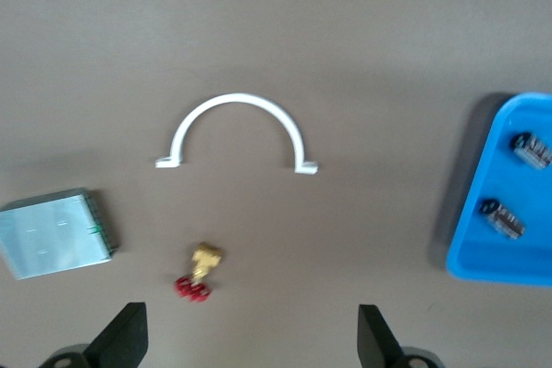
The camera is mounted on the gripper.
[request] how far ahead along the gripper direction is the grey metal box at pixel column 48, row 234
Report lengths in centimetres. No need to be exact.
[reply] 29 centimetres
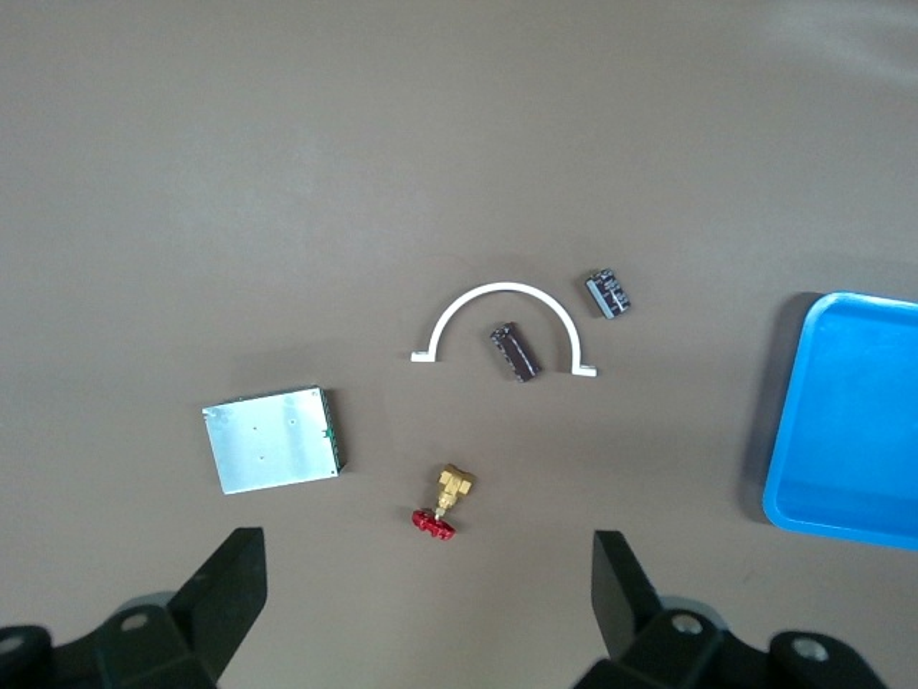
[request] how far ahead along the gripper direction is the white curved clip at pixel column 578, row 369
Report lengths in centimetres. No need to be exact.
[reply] 43 centimetres
